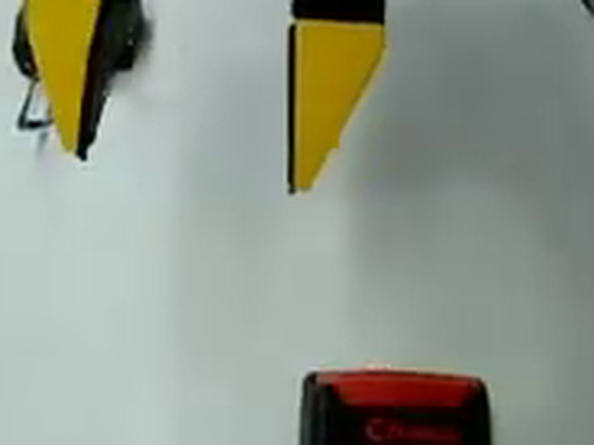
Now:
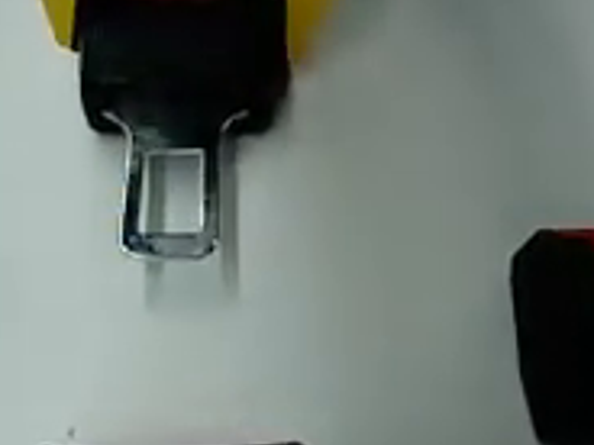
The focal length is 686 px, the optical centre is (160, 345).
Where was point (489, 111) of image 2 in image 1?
[344, 234]
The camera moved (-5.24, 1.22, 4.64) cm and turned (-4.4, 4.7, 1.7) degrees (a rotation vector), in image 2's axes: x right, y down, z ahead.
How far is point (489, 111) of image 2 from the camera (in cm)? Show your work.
In image 1: (344, 234)
Lens distortion: too large to triangulate
Depth by eye ≈ 17.1 cm
